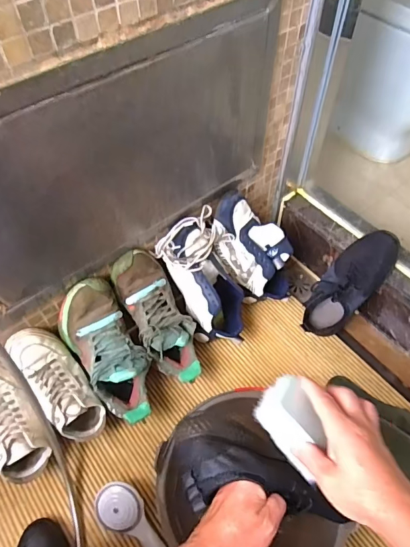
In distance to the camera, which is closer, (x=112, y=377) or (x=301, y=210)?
(x=112, y=377)

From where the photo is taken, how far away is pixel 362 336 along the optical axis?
94.2 centimetres

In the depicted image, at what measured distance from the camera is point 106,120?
1.741 ft

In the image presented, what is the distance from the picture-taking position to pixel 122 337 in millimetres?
736

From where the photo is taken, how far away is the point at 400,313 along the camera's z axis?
2.823 ft

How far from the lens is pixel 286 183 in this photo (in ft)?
3.17

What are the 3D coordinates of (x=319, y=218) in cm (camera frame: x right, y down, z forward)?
(26.3, -12.6, 94.1)

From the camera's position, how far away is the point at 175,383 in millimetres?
853

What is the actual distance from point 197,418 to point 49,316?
0.37 metres

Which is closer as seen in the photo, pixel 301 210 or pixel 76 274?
pixel 76 274

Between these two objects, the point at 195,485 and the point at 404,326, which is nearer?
the point at 195,485

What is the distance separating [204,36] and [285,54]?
205 mm

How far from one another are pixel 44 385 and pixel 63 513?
0.23 meters

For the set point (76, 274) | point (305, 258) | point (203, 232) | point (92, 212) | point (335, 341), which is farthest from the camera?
point (305, 258)

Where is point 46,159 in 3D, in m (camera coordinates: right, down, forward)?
(-0.200, -0.144, 0.516)

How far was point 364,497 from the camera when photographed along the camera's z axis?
37.1cm

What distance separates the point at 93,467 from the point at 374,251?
696mm

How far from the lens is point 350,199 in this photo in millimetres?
1238

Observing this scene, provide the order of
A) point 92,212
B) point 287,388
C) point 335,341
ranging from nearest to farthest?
point 287,388 → point 92,212 → point 335,341

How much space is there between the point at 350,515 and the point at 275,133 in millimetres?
674

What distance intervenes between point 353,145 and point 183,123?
75.5 cm

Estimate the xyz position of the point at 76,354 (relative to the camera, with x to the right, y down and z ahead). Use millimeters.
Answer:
(-236, 150, 750)

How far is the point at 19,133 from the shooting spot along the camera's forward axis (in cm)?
47.5
